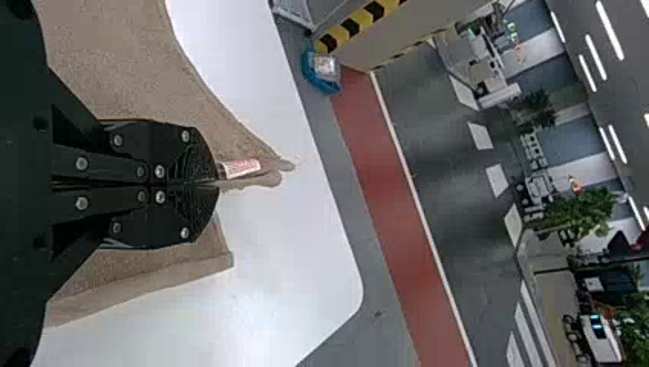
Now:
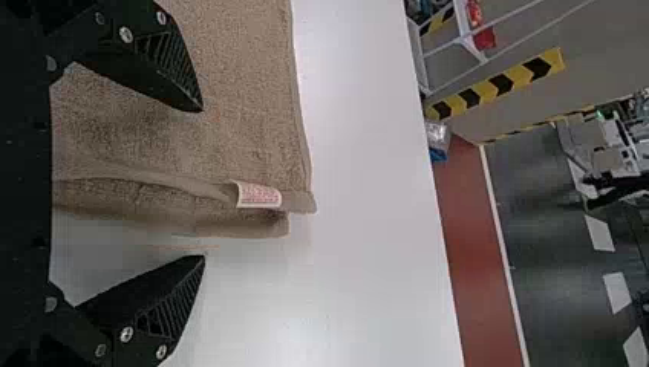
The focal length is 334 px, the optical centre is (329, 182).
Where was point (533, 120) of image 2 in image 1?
[408, 41]
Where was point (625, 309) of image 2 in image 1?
[504, 192]
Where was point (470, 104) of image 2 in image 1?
[352, 33]
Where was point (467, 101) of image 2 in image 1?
[349, 31]
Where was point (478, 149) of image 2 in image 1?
[369, 76]
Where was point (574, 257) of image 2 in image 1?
[463, 159]
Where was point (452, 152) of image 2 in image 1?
[344, 82]
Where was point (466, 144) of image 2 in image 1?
[356, 73]
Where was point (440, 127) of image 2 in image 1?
[329, 60]
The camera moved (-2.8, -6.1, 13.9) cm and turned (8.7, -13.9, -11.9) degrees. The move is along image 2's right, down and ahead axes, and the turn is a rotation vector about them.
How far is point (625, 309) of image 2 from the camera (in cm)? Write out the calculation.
Same point in image 1: (504, 192)
Lens distortion: small
Corrected for the turn = (504, 192) rotated by (-8.7, 13.9, 11.9) degrees = (618, 304)
Parallax in x = 618 − 625 = -7 px, too small to triangulate
Depth ≈ 552.3 cm
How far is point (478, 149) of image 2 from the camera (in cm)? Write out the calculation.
Same point in image 1: (369, 76)
Lens distortion: small
Corrected for the turn = (369, 76) rotated by (-8.7, 13.9, 11.9) degrees = (469, 144)
Parallax in x = 469 − 478 = -9 px, too small to triangulate
Depth ≈ 299.3 cm
